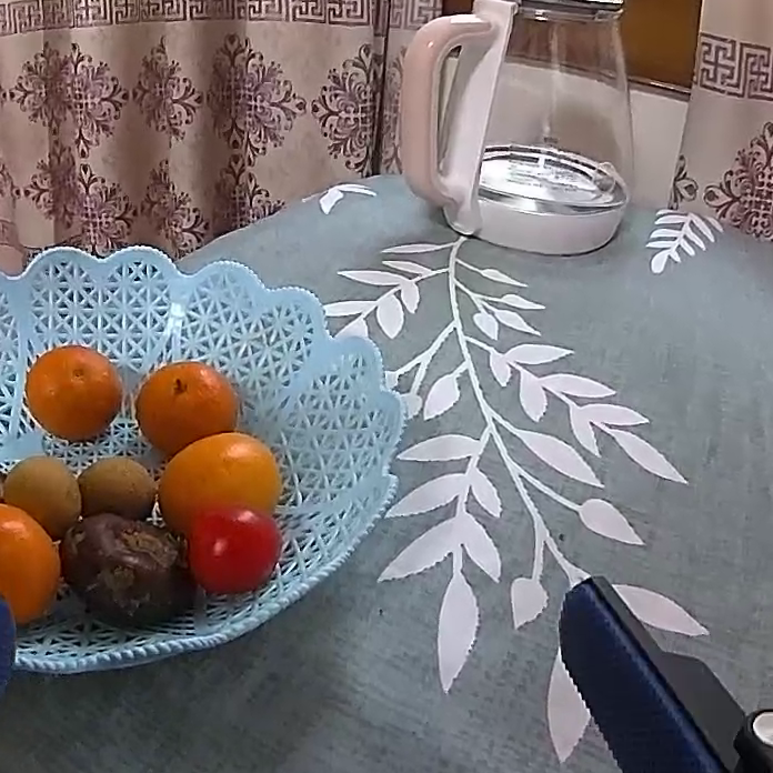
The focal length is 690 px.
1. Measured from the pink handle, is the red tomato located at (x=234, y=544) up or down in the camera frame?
down
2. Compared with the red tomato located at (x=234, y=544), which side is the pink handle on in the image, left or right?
right
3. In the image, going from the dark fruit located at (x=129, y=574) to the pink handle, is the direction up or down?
up
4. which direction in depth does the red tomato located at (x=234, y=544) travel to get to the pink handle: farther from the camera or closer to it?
farther
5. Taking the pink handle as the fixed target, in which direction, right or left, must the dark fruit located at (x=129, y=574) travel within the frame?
right
